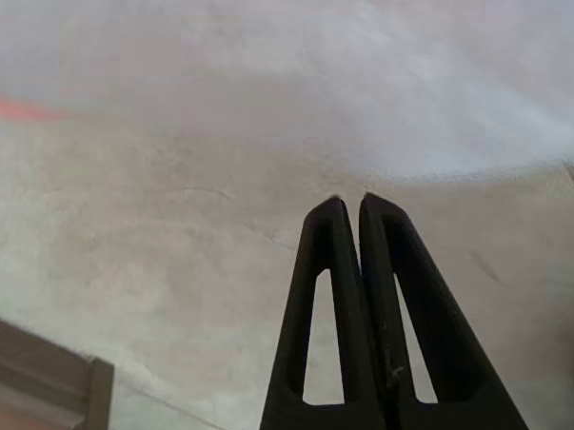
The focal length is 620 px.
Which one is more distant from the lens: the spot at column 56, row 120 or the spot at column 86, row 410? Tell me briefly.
The spot at column 86, row 410, I'd say.
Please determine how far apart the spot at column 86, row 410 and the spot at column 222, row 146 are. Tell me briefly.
Looks like 0.189 m.
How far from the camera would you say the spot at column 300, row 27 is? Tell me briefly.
Roughly 0.269 m.
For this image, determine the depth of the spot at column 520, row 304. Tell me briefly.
Maybe 0.414 m.
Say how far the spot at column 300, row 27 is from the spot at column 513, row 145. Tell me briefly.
0.134 m or so.
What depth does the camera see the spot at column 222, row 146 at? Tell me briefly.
0.306 m from the camera.
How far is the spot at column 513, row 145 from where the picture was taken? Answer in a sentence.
It's about 0.326 m away.
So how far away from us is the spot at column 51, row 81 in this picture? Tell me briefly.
0.271 m.
